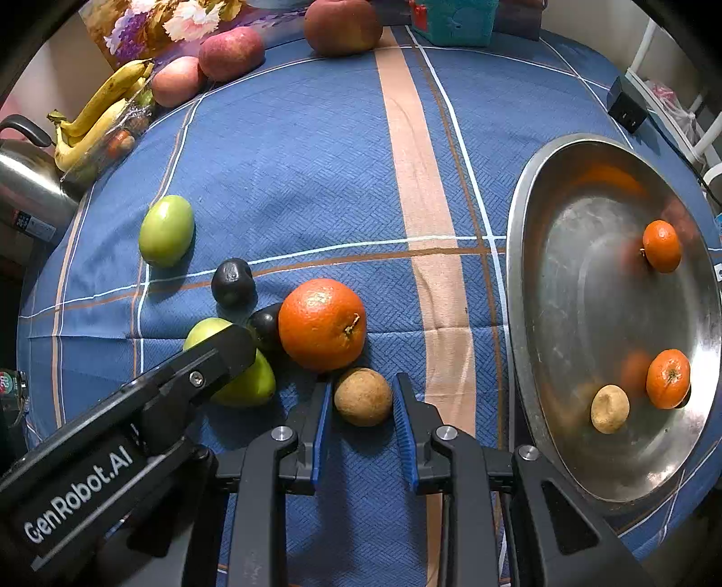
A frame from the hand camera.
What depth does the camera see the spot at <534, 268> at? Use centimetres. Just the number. 12.1
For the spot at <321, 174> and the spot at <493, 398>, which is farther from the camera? spot at <321, 174>
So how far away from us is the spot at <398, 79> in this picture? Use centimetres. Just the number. 16.3
